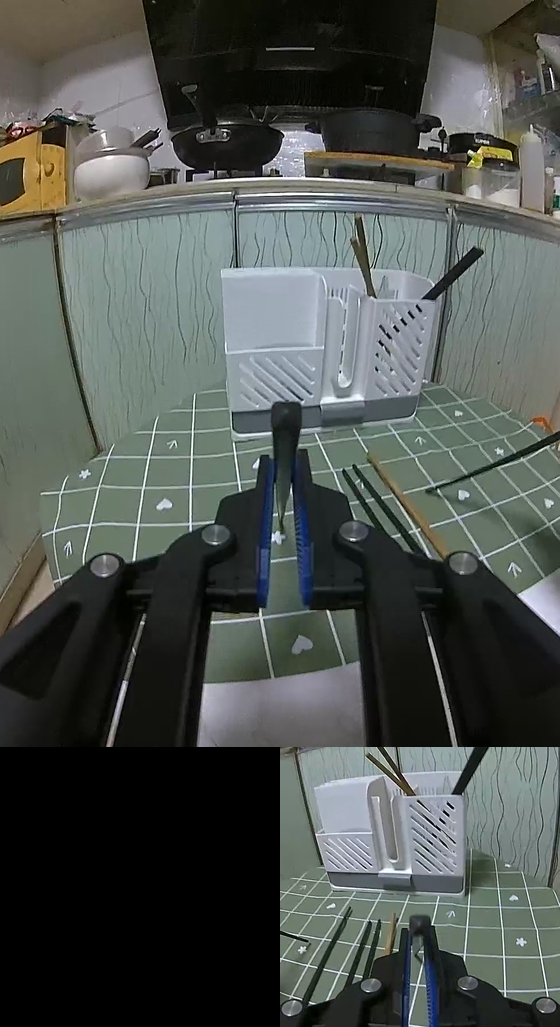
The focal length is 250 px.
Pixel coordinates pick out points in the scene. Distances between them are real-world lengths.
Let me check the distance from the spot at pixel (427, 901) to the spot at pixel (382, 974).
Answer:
308 millimeters
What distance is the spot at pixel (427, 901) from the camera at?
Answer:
393 millimeters
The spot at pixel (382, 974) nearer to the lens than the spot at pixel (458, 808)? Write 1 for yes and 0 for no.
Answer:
1
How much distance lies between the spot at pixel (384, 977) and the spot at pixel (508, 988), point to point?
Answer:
215 millimeters
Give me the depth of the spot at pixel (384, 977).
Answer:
84 millimeters
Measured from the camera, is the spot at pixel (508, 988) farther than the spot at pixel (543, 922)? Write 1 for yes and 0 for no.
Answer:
0
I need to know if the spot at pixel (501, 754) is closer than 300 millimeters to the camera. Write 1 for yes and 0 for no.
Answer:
0
